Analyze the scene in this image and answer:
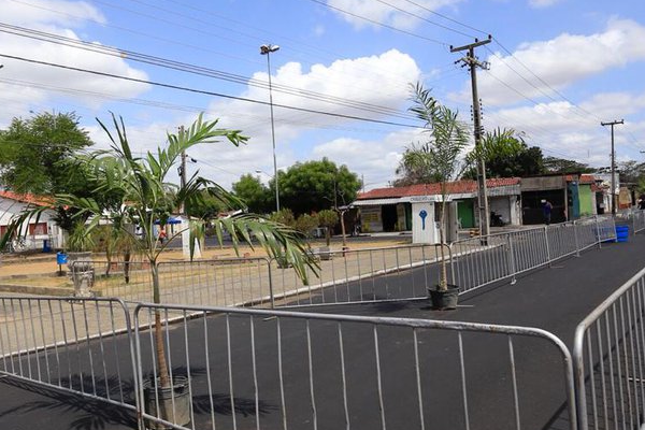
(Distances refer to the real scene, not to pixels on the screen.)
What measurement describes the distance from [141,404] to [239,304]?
8.50 m

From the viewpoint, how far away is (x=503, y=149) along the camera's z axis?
1432cm

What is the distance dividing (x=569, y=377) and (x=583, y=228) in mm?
22108

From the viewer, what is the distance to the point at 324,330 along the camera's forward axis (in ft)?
31.8

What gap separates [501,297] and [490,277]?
2.40m

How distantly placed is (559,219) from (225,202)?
49.0 m

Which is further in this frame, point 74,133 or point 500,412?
point 74,133

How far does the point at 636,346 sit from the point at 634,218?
34.4 m

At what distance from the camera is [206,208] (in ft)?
18.2

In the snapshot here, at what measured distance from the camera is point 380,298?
13938mm

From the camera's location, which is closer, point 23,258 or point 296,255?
point 296,255

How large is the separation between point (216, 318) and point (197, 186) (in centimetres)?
662

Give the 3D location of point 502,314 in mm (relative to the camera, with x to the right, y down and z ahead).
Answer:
(3005, 1700, 10718)

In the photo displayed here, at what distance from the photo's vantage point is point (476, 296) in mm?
13295

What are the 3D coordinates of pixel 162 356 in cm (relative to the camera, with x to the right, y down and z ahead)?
(-138, 122, 502)

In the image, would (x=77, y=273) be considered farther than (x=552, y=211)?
No

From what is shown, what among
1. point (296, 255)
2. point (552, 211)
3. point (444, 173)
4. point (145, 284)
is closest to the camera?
point (296, 255)

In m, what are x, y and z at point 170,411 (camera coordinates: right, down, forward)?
(-1.32, 1.70, 5.04)

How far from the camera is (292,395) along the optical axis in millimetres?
5997

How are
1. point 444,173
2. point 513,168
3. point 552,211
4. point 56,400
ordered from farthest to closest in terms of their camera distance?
1. point 513,168
2. point 552,211
3. point 444,173
4. point 56,400

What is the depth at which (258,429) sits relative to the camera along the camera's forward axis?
4.48 meters

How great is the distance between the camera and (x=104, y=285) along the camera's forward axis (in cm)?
1804

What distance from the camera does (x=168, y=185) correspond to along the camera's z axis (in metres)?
5.47
